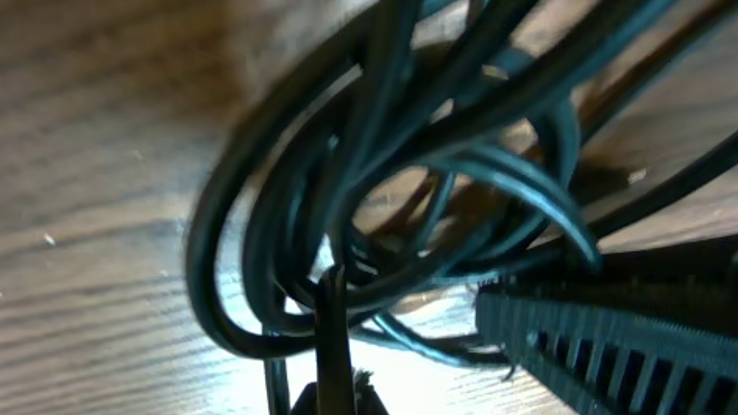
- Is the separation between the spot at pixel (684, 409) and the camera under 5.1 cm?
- No.
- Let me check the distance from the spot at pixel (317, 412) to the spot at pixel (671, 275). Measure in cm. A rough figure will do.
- 8 cm.
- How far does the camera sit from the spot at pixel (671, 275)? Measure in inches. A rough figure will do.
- 4 in.
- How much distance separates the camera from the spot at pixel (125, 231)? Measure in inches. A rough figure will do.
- 4 in.
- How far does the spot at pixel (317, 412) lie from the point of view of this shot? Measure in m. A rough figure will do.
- 0.08 m.
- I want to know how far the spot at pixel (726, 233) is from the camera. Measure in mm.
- 166 mm.
